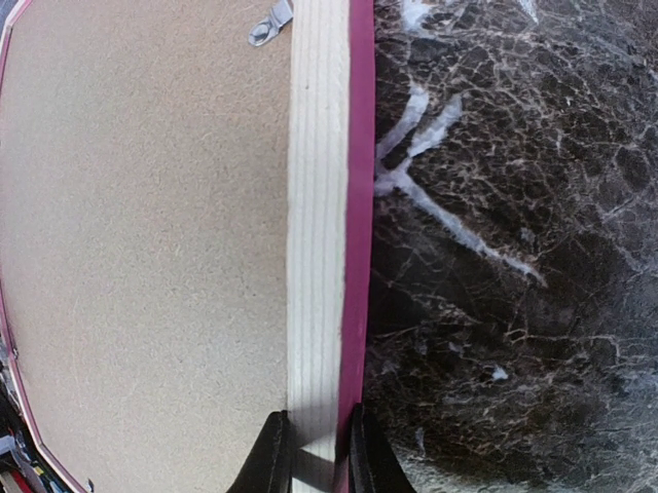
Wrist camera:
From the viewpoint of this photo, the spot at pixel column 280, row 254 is 93 mm away.
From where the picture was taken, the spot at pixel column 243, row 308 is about 100 mm away.
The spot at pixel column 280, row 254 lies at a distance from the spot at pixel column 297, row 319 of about 22 mm.
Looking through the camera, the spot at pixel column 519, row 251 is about 75 mm away.
